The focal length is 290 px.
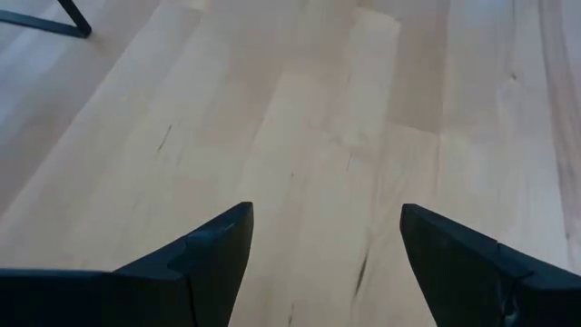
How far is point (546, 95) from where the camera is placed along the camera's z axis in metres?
0.262

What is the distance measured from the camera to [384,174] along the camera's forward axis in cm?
22.1

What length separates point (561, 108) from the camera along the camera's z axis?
0.842 feet

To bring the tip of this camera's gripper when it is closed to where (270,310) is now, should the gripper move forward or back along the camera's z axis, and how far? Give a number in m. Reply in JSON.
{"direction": "forward", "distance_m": 0.069}

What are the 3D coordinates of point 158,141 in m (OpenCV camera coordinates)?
(-0.102, -0.019, 0.222)

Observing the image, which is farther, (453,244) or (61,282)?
(453,244)

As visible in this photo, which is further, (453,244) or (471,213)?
(471,213)

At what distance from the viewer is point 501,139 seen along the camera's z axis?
9.42 inches

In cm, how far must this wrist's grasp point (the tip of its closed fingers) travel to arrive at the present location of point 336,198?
10.3

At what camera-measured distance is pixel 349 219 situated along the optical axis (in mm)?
205

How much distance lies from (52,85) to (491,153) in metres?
0.361

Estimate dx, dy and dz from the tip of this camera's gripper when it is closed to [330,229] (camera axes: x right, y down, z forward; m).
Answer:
(0.016, 0.024, 0.092)

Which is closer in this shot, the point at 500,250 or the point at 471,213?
the point at 500,250

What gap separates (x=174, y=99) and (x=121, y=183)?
0.258ft

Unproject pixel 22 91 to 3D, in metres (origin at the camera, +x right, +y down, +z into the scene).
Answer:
(-0.218, -0.061, 0.234)

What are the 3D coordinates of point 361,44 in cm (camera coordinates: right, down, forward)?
(6.5, -11.5, 27.7)

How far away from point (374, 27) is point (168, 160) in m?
0.229

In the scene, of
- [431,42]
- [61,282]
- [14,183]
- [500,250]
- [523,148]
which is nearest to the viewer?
[61,282]

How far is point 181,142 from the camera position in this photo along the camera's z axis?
0.733 feet

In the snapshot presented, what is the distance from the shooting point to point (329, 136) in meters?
0.232

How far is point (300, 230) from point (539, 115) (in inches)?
9.13

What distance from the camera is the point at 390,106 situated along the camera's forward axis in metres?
0.248

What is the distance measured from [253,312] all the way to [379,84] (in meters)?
0.205

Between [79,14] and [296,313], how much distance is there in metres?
0.296

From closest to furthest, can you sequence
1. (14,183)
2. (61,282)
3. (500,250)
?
(61,282)
(500,250)
(14,183)

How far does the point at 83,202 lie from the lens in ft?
0.655

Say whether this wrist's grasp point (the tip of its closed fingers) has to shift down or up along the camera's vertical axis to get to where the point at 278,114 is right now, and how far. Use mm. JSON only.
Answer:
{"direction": "up", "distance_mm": 61}
